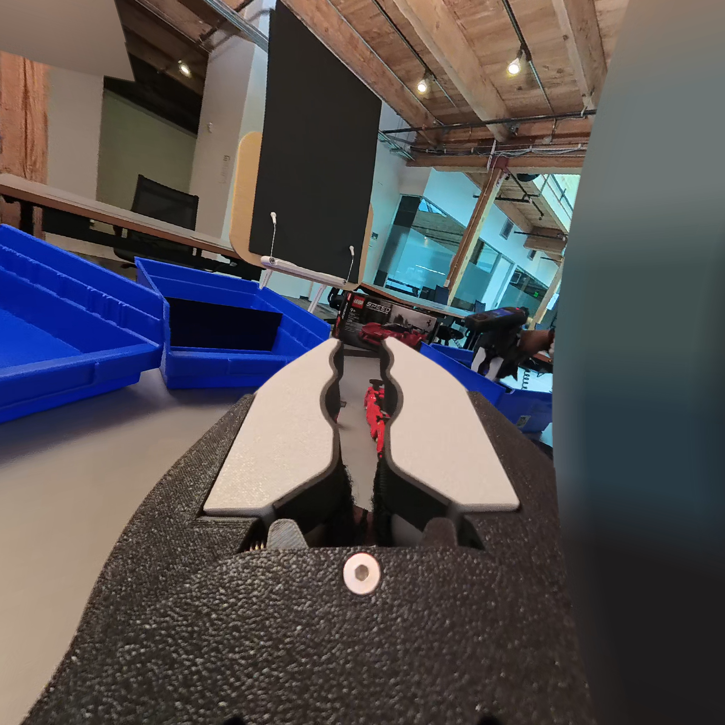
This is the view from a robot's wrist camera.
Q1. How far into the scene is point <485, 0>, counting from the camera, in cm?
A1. 279.9

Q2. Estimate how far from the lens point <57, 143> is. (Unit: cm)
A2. 431.2

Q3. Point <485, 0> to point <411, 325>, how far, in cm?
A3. 388.5

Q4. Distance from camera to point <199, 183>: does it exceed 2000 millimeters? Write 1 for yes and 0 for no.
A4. 1

